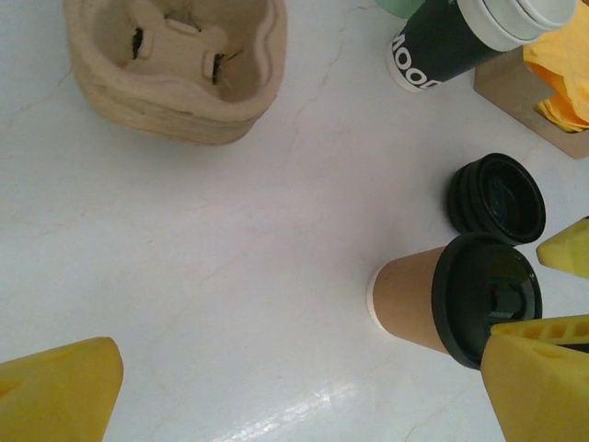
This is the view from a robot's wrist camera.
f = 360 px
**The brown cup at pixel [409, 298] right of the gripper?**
yes

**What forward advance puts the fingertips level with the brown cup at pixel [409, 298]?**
roughly 129 millimetres

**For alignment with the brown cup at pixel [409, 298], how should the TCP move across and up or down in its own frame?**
right: 75 millimetres, down: 82 millimetres

